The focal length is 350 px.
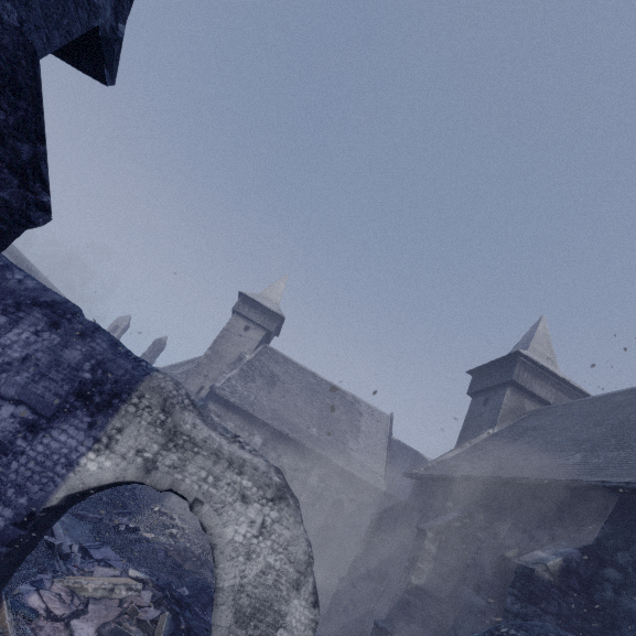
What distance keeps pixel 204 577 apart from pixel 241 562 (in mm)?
8868

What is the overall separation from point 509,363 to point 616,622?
14.2 m

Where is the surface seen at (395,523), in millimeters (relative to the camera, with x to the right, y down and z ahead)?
(3294, 8814, 14941)

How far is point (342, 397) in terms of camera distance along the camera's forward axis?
94.7 ft

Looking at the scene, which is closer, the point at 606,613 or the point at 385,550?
the point at 606,613

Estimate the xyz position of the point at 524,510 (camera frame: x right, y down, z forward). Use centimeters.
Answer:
(557, 523, 951)

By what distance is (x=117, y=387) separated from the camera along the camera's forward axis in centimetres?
560

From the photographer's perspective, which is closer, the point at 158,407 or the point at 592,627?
the point at 158,407

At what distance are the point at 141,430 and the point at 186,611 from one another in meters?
5.51

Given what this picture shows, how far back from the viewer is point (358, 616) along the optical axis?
13.4 meters

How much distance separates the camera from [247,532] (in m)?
4.94

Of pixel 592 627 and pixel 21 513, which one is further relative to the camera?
pixel 592 627

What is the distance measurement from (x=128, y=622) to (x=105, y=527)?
5546 millimetres

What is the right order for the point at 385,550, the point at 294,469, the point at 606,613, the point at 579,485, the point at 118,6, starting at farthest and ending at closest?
the point at 294,469 > the point at 385,550 > the point at 579,485 > the point at 606,613 > the point at 118,6

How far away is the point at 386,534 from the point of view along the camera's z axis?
1482 cm

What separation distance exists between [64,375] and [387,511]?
46.9 ft

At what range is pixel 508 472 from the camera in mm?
10947

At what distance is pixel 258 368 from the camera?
27078 mm

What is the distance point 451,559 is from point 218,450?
369 inches

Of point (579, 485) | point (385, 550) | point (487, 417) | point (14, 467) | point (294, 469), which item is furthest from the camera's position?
point (294, 469)

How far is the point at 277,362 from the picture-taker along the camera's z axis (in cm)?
2879

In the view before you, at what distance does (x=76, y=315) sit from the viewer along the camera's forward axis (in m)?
6.06

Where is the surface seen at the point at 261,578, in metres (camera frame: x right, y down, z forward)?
(-0.78, 3.57, 4.72)
